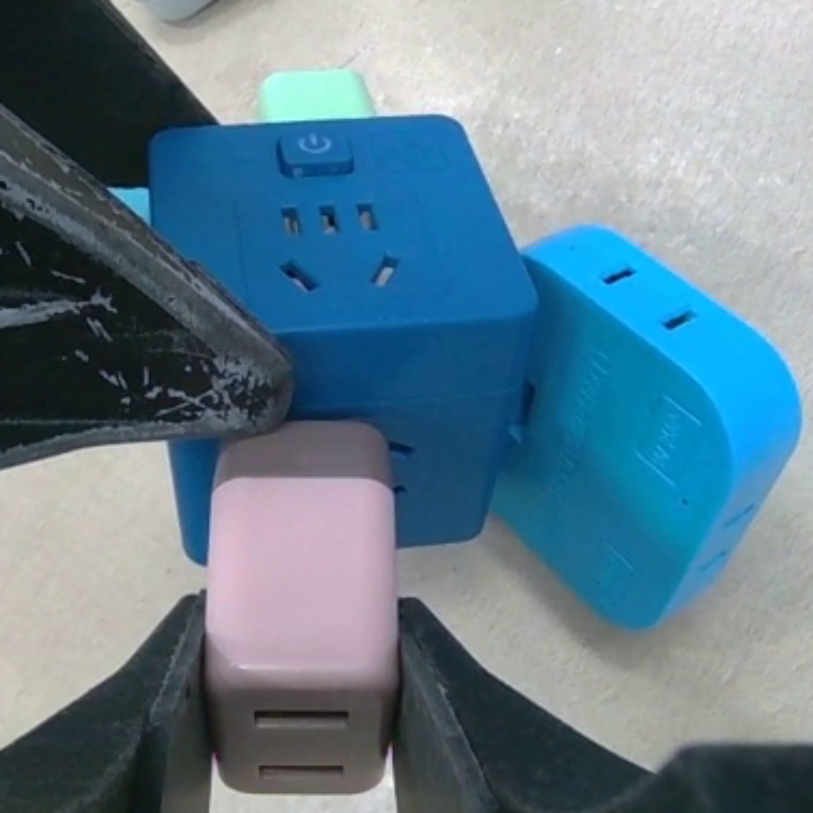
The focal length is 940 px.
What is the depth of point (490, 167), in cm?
23.1
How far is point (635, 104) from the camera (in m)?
0.216
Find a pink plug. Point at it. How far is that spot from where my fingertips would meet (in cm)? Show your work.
Where the fingertips would meet: pixel (304, 628), depth ≈ 14.8 cm
Pink plug: pixel (302, 632), depth ≈ 12.0 cm
Forward = object depth - fingertip depth = 12.0 - 14.8 = -2.8 cm
Right of the fingertips ≈ 0.0 cm
Down from the fingertips ≈ -0.4 cm
Straight-line distance = √(forward² + right² + down²) = √((-2.8)² + 0.0² + (-0.4)²) = 2.8 cm
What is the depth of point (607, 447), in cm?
15.4
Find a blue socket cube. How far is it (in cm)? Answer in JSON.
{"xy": [335, 216], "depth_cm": 15.3}
